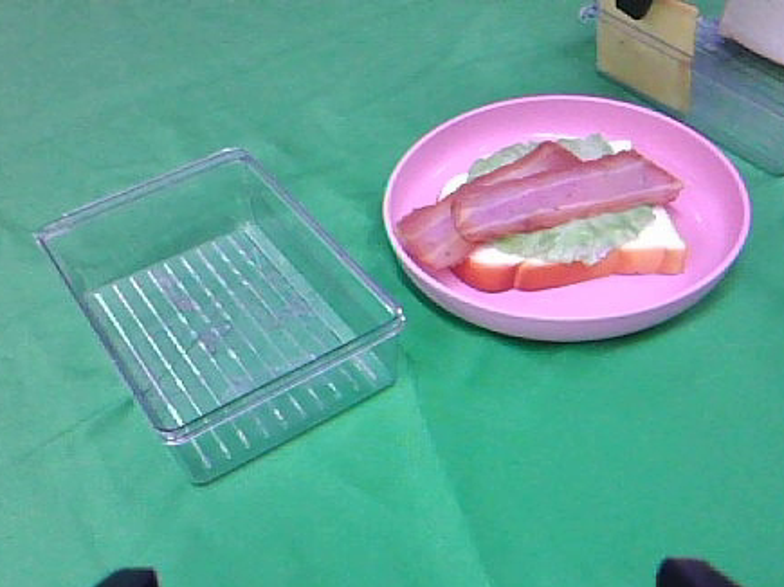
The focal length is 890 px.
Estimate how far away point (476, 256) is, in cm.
50.7
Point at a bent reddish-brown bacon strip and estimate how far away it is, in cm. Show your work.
Position in the image: (617, 180)
Edge pixels: (452, 218), (667, 172)
Size in the image = √((667 - 452)² + (218 - 172)²) = 220 px
Actual size ≈ 13.4 cm
Distance from the camera = focal length × actual size / size in the image = 890 × 13.4 / 220 = 54.2 cm
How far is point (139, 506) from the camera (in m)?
0.44
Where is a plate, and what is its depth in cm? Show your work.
Position in the image: (606, 307)
Edge pixels: (384, 218), (748, 218)
Size in the image = 748 - 384 = 364 px
Actual size ≈ 20.7 cm
Distance from the camera = focal length × actual size / size in the image = 890 × 20.7 / 364 = 50.6 cm
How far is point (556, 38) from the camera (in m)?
0.70
